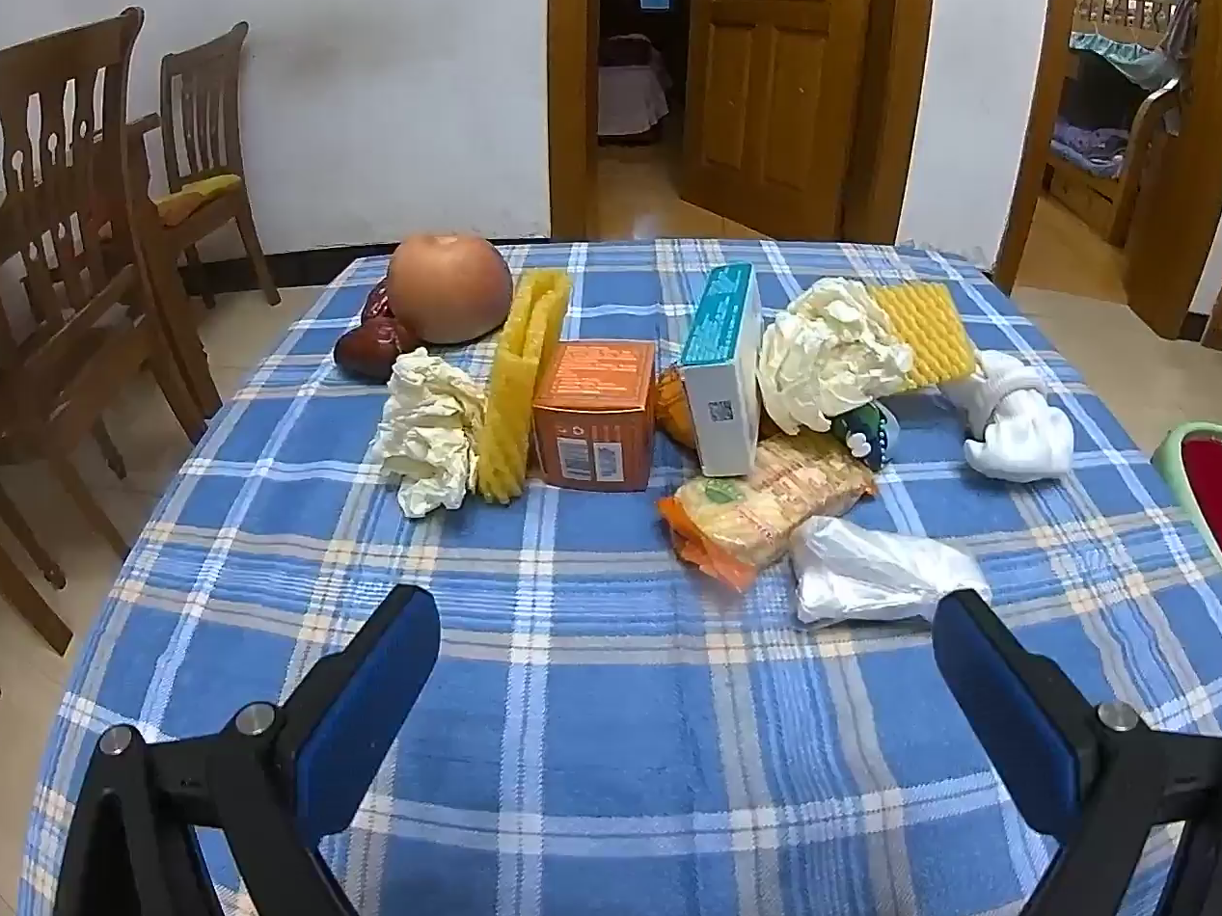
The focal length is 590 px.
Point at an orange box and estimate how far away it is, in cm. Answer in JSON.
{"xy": [594, 416], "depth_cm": 22.3}
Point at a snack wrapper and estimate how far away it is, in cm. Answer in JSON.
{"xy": [759, 502], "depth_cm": 21.7}
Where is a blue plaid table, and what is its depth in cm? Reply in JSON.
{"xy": [600, 700], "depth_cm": 17.3}
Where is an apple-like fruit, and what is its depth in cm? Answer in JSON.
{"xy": [450, 285], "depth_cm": 30.6}
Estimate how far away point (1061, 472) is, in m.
0.25
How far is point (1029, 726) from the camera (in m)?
0.06
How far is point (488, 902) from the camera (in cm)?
11.5
